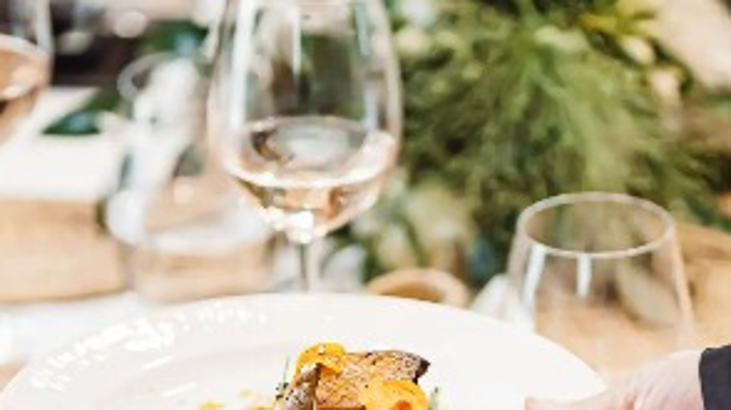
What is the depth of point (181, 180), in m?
1.769
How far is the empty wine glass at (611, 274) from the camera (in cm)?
135.4
